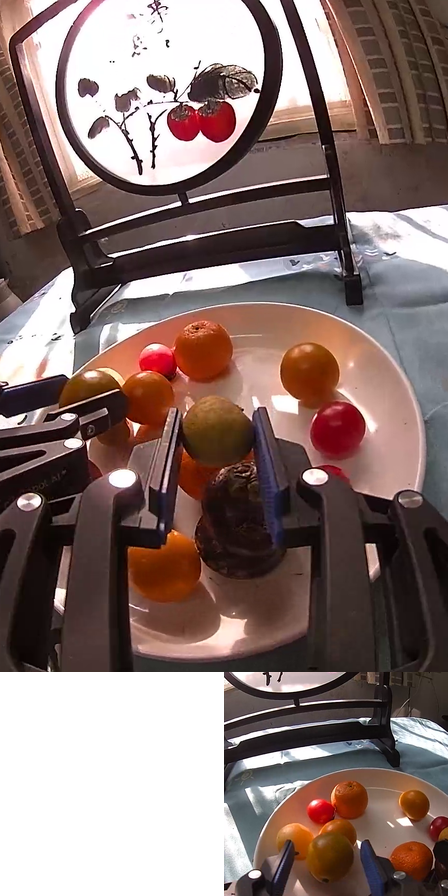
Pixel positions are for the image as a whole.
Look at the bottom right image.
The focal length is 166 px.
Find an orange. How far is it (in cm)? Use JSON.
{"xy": [329, 856], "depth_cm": 11.6}
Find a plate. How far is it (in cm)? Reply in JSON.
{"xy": [383, 783], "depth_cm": 22.7}
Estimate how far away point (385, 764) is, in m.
0.304
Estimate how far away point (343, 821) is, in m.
0.162
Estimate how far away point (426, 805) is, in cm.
18.1
